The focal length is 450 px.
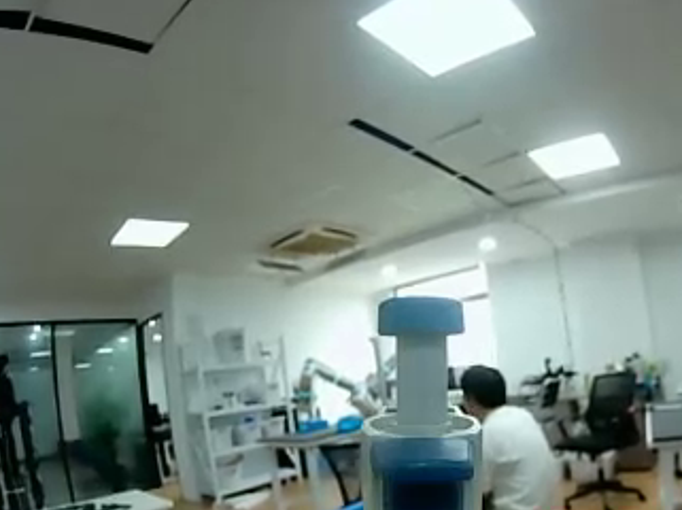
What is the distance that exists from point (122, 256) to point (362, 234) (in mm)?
2511

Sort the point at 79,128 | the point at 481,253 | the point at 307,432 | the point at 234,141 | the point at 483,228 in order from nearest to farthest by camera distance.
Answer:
the point at 79,128
the point at 234,141
the point at 307,432
the point at 483,228
the point at 481,253

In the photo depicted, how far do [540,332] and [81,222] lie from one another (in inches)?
202.54

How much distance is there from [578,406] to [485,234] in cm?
203.9

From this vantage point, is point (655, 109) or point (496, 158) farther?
point (496, 158)

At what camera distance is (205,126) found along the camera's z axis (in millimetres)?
2526

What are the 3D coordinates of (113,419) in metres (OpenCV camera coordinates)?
(-3.100, 1.932, 5.171)

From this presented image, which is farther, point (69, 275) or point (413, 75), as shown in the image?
point (69, 275)

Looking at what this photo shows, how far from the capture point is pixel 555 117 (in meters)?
2.620

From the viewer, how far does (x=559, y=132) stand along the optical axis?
2.797m

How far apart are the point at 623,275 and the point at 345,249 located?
3.267m

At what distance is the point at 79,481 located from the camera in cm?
448.9

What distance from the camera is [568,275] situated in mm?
5058

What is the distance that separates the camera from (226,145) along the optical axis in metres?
2.768

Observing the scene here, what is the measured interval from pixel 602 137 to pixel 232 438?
4504 mm

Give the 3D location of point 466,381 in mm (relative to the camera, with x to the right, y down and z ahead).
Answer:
(610, 610, 2076)

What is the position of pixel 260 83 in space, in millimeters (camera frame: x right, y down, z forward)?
(-441, -915, 2241)

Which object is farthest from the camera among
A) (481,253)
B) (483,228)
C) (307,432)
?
(481,253)

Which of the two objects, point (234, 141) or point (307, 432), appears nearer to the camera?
point (234, 141)

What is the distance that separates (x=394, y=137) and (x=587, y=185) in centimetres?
196.2

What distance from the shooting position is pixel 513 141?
9.651 feet

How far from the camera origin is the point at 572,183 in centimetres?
363.1

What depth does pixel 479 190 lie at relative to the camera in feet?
12.395
